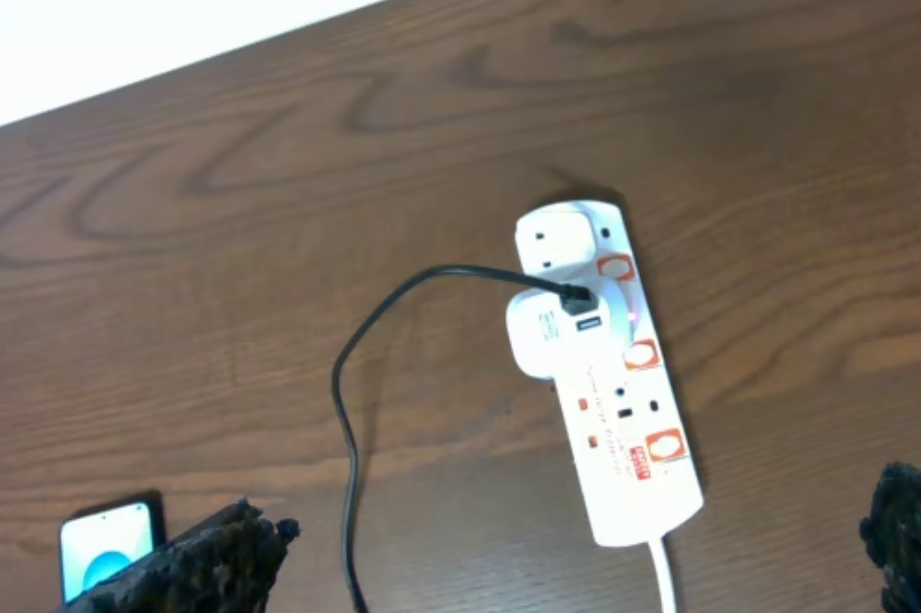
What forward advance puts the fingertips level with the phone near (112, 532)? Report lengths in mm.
238
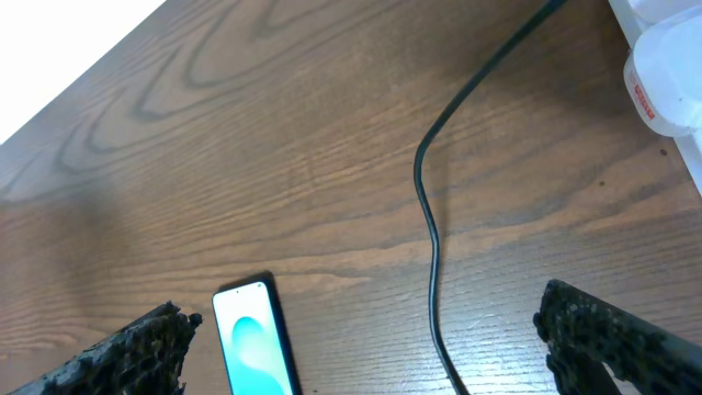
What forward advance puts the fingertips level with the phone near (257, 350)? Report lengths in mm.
158
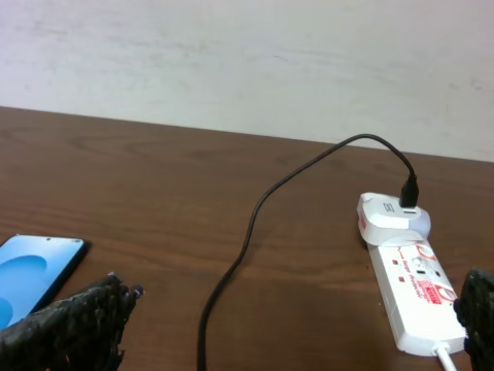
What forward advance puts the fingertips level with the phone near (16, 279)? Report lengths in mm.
155
